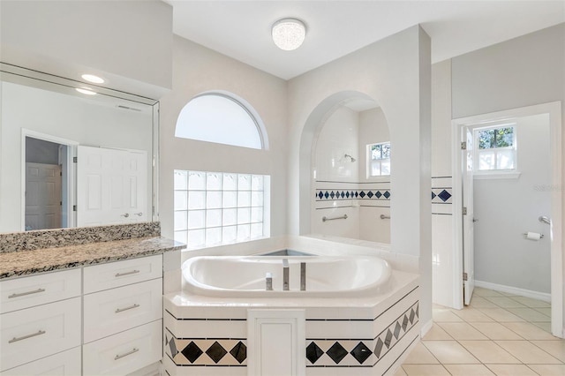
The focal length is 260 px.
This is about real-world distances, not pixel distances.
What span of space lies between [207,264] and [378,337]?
4.66ft

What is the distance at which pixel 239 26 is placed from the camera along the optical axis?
2227 mm

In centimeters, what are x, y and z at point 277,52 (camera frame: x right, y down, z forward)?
(-5, -136, 265)

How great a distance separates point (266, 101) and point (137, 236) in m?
1.97

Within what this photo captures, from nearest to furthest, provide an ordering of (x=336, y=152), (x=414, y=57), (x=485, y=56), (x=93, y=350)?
1. (x=93, y=350)
2. (x=414, y=57)
3. (x=485, y=56)
4. (x=336, y=152)

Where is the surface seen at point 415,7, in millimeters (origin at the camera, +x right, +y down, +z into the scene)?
(991, -1347, 1975)

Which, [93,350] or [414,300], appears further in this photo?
[414,300]

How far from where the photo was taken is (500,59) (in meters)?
2.51

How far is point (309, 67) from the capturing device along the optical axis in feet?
9.70

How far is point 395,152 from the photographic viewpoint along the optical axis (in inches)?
91.4

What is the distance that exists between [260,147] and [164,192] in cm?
127

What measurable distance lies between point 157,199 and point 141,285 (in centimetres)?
71

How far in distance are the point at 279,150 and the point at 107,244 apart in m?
2.00

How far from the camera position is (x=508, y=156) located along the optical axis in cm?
331

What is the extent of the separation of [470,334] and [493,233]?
5.41 ft

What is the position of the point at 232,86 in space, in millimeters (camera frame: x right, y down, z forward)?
(-518, -1059, 2748)

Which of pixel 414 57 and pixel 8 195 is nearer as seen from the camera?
pixel 8 195

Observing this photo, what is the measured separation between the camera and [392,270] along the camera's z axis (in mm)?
2246

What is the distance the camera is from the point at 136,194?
204 cm

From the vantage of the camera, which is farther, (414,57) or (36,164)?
(414,57)

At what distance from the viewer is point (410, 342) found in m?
2.03

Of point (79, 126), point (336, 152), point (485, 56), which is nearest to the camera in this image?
point (79, 126)

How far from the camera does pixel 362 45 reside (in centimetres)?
251
